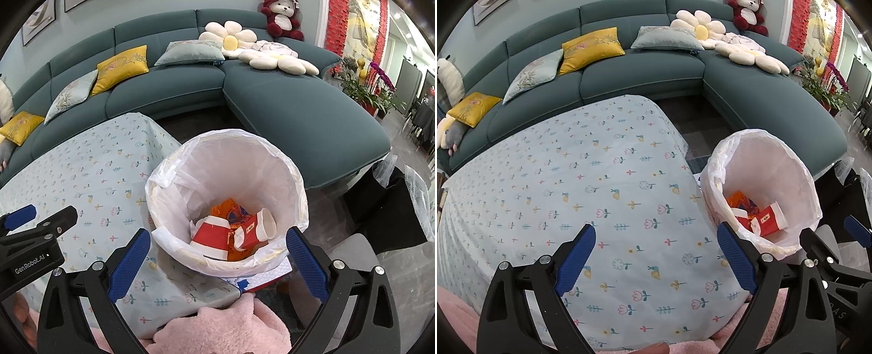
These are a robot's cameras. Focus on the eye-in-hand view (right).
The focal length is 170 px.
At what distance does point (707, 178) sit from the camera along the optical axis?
25.5 cm

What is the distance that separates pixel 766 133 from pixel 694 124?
2.512 feet

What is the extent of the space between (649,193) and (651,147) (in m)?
0.10

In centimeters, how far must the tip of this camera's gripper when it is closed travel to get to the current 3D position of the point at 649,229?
11.4

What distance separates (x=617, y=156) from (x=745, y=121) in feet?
1.79

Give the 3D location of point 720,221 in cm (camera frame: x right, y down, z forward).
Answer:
(9.5, 6.5, 22.7)

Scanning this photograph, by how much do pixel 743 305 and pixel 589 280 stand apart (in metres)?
0.23

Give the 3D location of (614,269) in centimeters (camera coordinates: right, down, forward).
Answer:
(-5.6, 12.8, 20.4)

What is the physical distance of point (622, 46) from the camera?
0.93 m

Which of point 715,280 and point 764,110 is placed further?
point 764,110

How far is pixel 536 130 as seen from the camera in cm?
40.0

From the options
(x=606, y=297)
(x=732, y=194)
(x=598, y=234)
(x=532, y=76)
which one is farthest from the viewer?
(x=532, y=76)

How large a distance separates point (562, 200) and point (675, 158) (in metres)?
0.22

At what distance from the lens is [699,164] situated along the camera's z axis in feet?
2.78

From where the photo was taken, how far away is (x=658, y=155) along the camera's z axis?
0.31 metres

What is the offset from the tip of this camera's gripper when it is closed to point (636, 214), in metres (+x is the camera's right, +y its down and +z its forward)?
(-0.028, 0.022, 0.120)

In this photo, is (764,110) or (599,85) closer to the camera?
(764,110)

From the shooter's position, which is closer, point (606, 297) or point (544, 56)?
point (606, 297)

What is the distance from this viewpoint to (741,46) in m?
0.84

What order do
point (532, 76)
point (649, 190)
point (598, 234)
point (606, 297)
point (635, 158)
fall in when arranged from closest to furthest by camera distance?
point (606, 297), point (598, 234), point (649, 190), point (635, 158), point (532, 76)

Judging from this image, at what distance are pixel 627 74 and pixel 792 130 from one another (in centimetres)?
78.1

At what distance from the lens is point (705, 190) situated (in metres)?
0.26

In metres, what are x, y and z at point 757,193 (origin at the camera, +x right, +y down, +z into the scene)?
(0.281, 0.046, 0.399)

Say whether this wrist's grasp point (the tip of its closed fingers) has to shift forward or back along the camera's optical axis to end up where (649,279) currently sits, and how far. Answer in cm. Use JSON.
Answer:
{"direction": "forward", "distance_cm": 6.4}

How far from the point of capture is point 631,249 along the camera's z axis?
220mm

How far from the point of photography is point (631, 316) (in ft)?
0.54

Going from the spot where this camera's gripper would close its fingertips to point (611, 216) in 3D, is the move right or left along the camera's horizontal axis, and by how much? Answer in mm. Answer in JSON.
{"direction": "left", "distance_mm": 67}
